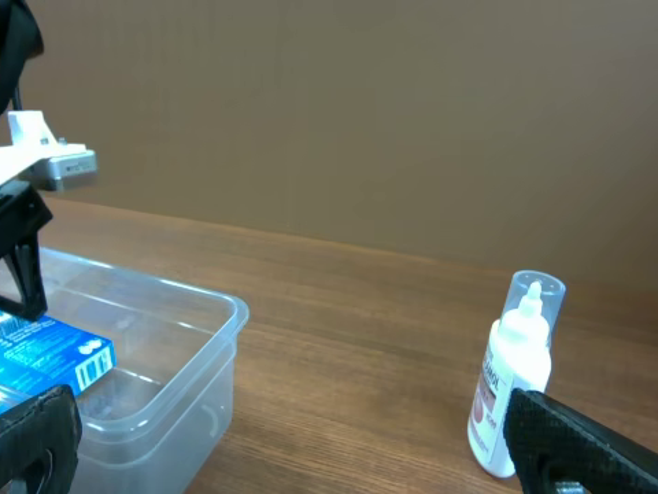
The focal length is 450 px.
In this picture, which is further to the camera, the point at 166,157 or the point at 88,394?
the point at 166,157

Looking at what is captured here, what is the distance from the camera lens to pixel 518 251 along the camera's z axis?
60.2 centimetres

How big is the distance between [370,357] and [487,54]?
36.8 centimetres

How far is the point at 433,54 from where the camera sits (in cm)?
53.0

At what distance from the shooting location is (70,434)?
87 millimetres

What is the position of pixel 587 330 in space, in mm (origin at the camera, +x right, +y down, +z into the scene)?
(276, 89, 489)

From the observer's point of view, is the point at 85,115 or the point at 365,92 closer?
the point at 365,92

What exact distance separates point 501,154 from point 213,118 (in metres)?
0.39

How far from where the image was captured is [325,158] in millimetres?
612

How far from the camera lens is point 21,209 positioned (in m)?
0.26

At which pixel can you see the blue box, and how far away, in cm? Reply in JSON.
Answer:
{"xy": [33, 360], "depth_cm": 31.8}

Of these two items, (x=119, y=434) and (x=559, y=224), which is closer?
(x=119, y=434)

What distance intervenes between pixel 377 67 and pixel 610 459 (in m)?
0.54

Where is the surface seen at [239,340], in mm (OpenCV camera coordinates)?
(-87, 91, 426)

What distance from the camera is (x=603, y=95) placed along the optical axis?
0.51 metres

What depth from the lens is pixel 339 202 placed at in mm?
634

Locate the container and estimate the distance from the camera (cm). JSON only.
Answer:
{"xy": [185, 378], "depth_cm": 23.0}

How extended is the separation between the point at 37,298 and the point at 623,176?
23.99 inches

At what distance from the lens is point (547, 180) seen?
557 mm
